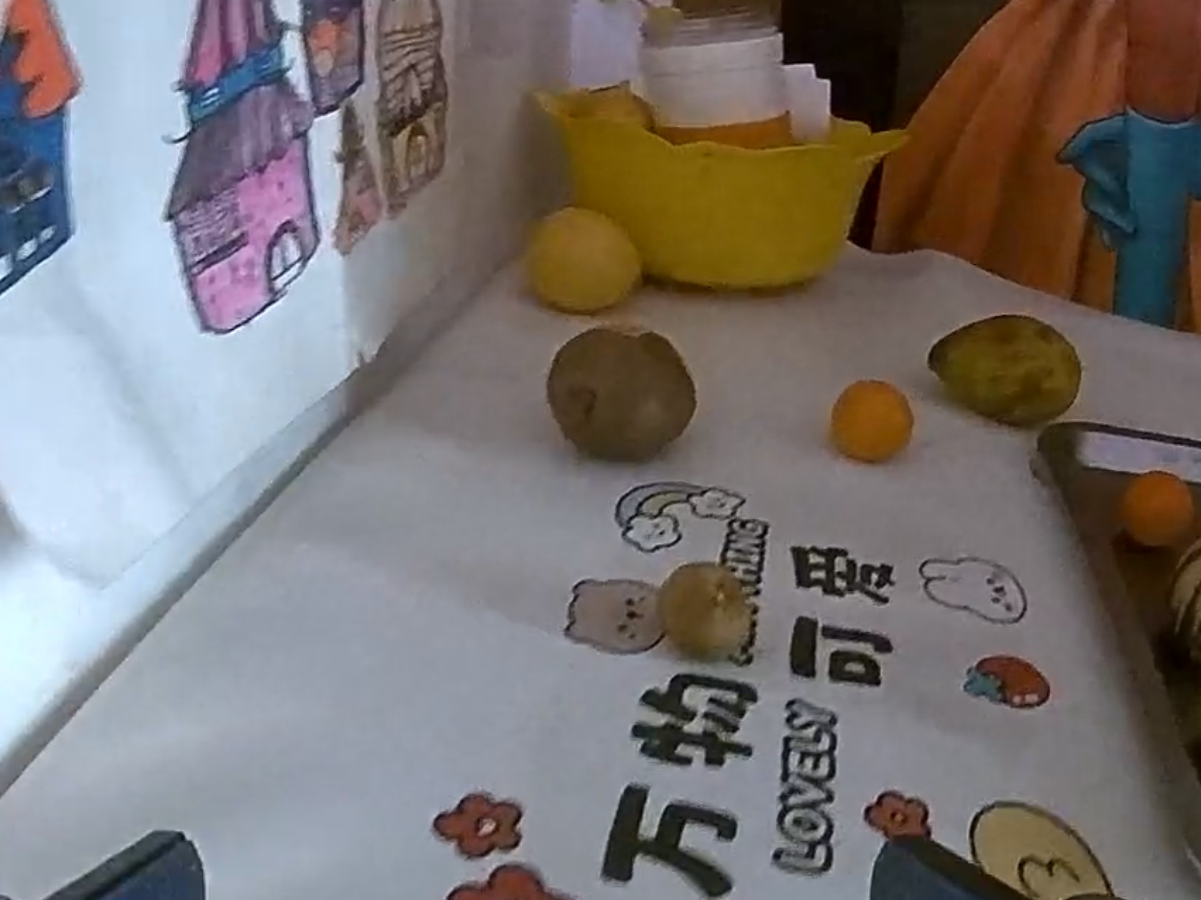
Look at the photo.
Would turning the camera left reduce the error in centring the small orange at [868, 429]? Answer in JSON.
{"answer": "no"}

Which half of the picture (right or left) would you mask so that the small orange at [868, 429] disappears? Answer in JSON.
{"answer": "right"}

